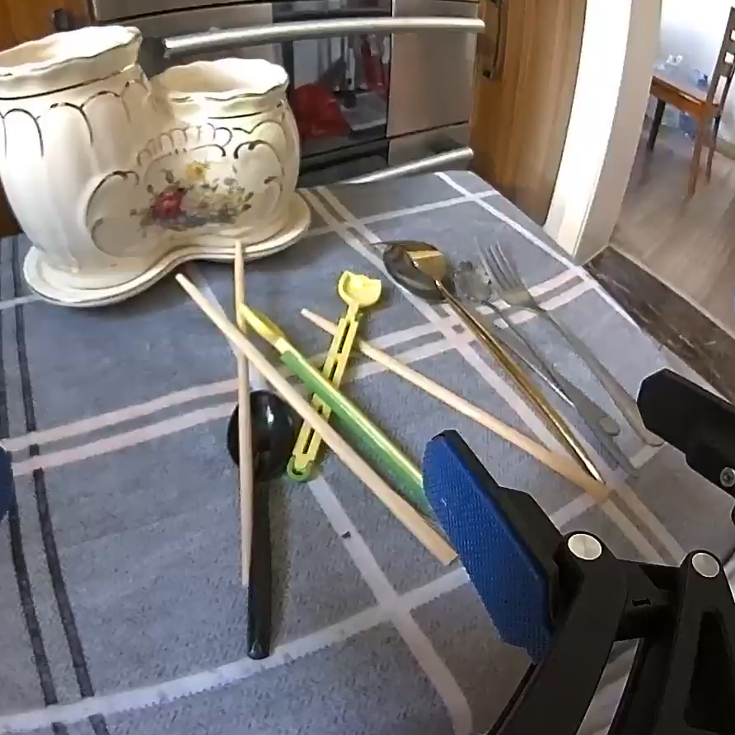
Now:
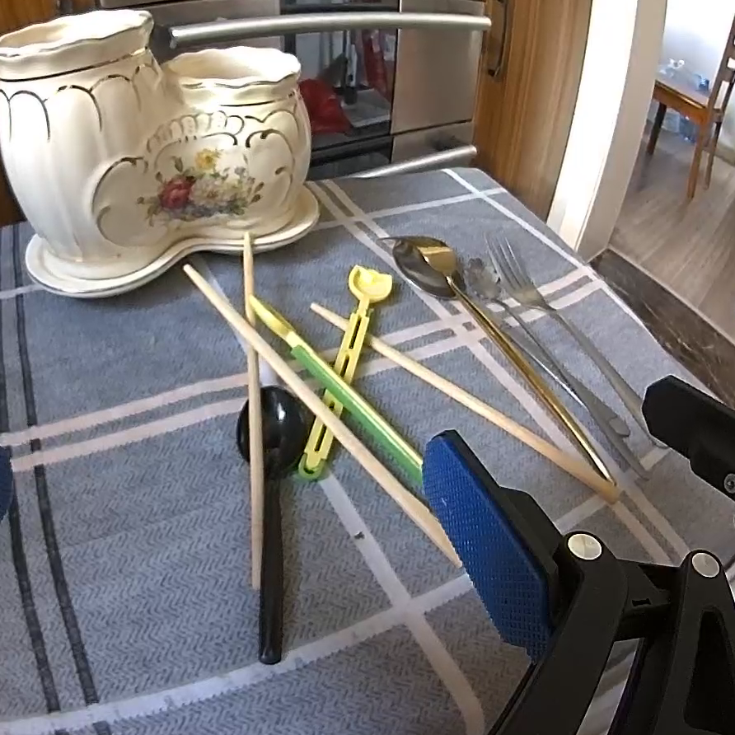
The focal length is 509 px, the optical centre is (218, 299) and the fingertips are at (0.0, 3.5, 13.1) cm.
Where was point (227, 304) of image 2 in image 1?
[219, 311]
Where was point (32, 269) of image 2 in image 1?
[30, 280]
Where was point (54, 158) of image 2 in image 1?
[48, 173]
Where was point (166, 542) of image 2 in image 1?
[160, 542]
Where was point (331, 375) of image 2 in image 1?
[319, 379]
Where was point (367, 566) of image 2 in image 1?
[354, 565]
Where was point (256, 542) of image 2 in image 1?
[245, 542]
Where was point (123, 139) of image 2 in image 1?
[114, 154]
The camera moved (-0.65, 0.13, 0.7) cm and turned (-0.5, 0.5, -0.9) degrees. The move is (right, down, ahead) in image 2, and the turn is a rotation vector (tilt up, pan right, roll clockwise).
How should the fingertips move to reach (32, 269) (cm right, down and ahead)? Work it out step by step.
Match in image 1: (30, 280)
Lens distortion: small
Corrected for the turn = (30, 280) rotated by (0.5, -0.5, 0.9) degrees = (25, 272)
Shift in x = 25 - 32 = -7 px, too small to triangulate
Depth ≈ 28.1 cm
Right of the camera ≈ -10.8 cm
Down from the camera ≈ -1.7 cm
From the fingertips = (right, down, depth) - fingertips = (-10.8, -1.7, 28.1) - (0.0, 3.5, 13.1) = (-10.8, -5.2, 15.0) cm
Would closing now pinch that exact spot? no
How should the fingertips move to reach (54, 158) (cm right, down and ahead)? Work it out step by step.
Match in image 1: (48, 173)
Lens distortion: small
Corrected for the turn = (48, 173) rotated by (0.5, -0.5, 0.9) degrees = (45, 165)
Shift in x = 45 - 54 = -9 px, too small to triangulate
Depth ≈ 21.9 cm
Right of the camera ≈ -7.5 cm
Down from the camera ≈ -6.5 cm
From the fingertips = (right, down, depth) - fingertips = (-7.5, -6.5, 21.9) - (0.0, 3.5, 13.1) = (-7.5, -10.0, 8.8) cm
Would closing now pinch that exact spot? no
